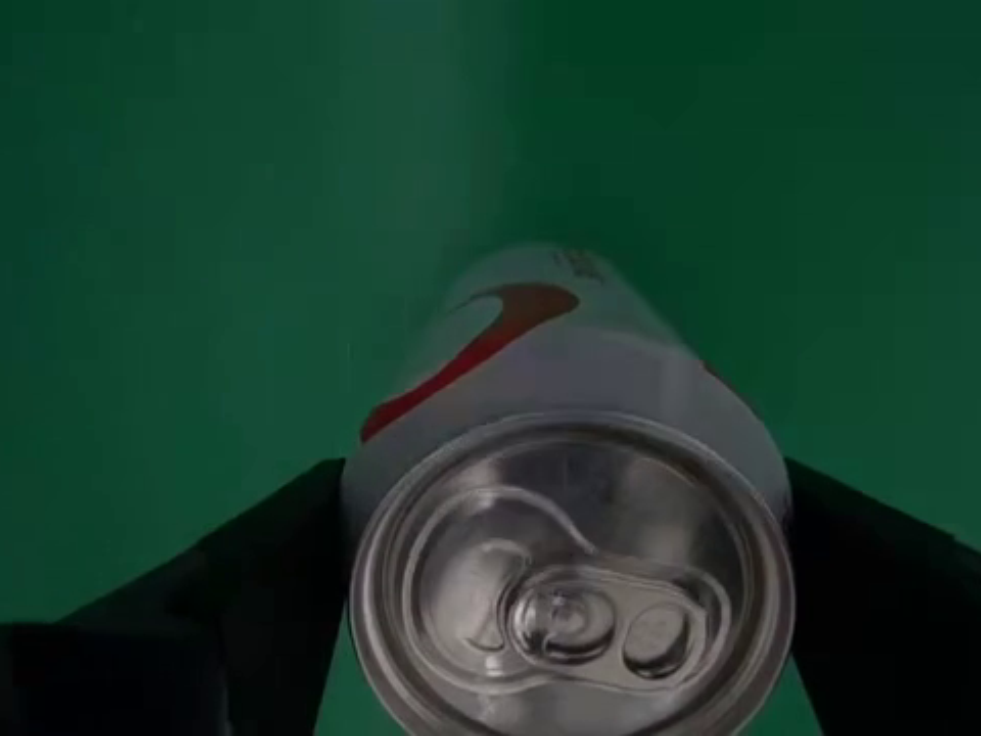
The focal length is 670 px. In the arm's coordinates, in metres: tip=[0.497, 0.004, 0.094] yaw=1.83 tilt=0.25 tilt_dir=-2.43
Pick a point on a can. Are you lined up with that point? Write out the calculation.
Can: pixel (567, 479)
Where the gripper would land: (541, 487)
Error right in the image ≈ 0.004 m
Error up in the image ≈ 0.009 m
Image right, in the arm's axes = (cos(yaw), sin(yaw)) = (cos(1.83), sin(1.83)) = (-0.256, 0.967)
Image up, in the arm's axes = (-sin(yaw), cos(yaw)) = (-0.967, -0.256)
Move = error right · image right + error up · image up = 0.004 · (-0.256, 0.967) + 0.009 · (-0.967, -0.256) = (-0.010, 0.002) m
New position = tip + move = (0.497, 0.004) + (-0.010, 0.002) = (0.487, 0.006) m
Length of the move = √((-0.010)² + 0.002²) = 0.010 m
Lined up (within 0.02 m)? 0.010 < 0.02, so yes
